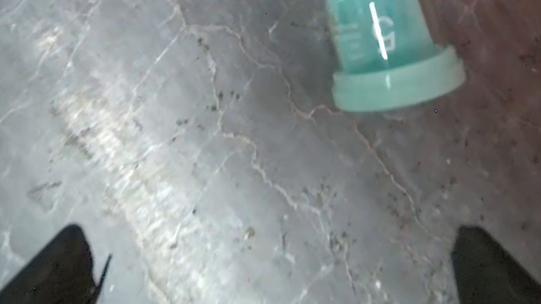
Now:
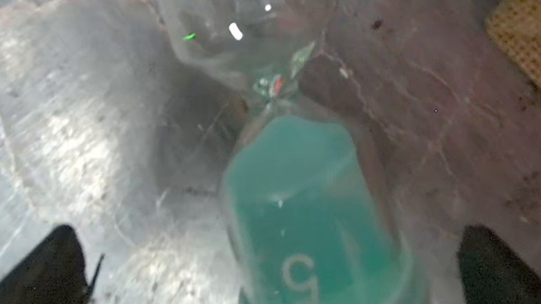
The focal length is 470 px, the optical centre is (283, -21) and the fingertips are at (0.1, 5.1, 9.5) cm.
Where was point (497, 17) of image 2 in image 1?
out of view
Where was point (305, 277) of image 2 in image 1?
[387, 32]
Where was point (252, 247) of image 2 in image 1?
[349, 23]
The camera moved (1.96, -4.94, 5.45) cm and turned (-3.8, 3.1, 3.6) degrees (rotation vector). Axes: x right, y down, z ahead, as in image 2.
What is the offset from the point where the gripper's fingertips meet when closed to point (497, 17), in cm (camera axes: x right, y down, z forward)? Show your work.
Same point in image 1: out of view, so can't triangulate
Depth ≈ 12.7 cm
Right of the camera = (x - centre x) * depth / focal length = (497 - 283) * 12.7 / 470 = 5.8 cm
Down from the camera = (y - centre y) * depth / focal length = (17 - (-21)) * 12.7 / 470 = 1.0 cm
Offset = (right, down, depth) - fingertips = (5.8, 1.0, 12.7) - (0.1, 5.1, 9.5) = (5.7, -4.1, 3.2) cm
Is that point where the fingertips would close? no
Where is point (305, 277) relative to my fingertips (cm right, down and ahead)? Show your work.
Same point in image 1: (387, 32)
Lens distortion: small
With the camera's turn undone = (387, 32) rotated by (3.8, -3.1, -3.6) degrees = (362, -5)
Disparity in y = -5 - 277 = -282 px
Pixels from centre = -5 - (-21) = 16 px
Depth = (focal length * move down - pixels from centre * move ahead) / disparity = (470 * (-4.94) - 16 * 5.45) / (-282) = (-2321.8 - 87.2) / (-282) = -2409 / (-282) = 8.5 cm
Right of the camera ≈ 0.4 cm
Down from the camera ≈ 5.1 cm
Offset = (right, down, depth) - fingertips = (0.4, 5.1, 8.5) - (0.1, 5.1, 9.5) = (0.3, 0.0, -1.0) cm
Is that point where the fingertips would close? yes
